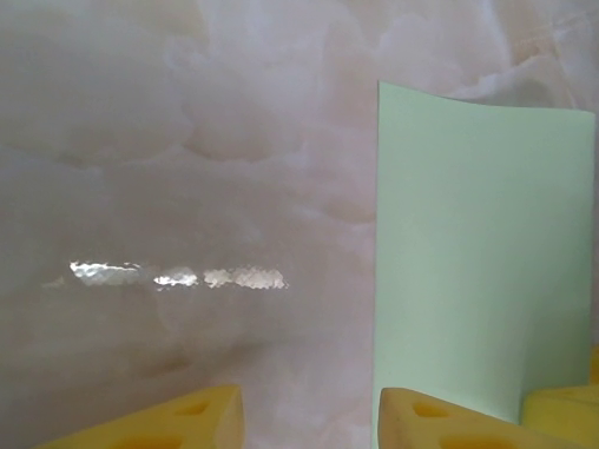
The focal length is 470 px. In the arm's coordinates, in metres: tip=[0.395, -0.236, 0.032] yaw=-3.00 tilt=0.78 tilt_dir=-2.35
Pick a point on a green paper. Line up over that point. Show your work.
Green paper: pixel (485, 200)
Spot straight below the gripper: (267, 387)
Offset right in the picture: about 0.081 m
Offset up in the picture: about 0.046 m
Picture right, in the arm's axes = (cos(yaw), sin(yaw)) = (cos(-3.00), sin(-3.00)) = (-0.990, -0.141)
Picture up, in the arm's axes = (-sin(yaw), cos(yaw)) = (0.141, -0.990)
Move = offset right * picture right + offset up * picture up = 0.081 * (-0.990, -0.141) + 0.046 * (0.141, -0.990) = (-0.074, -0.057) m
Goal = tip + move = (0.395, -0.236) + (-0.074, -0.057) = (0.321, -0.293) m
Distance to move = sqrt((-0.074)^2 + (-0.057)^2) = 0.093 m
Lined up before the move (within 0.02 m)? 0.093 >= 0.02, so no
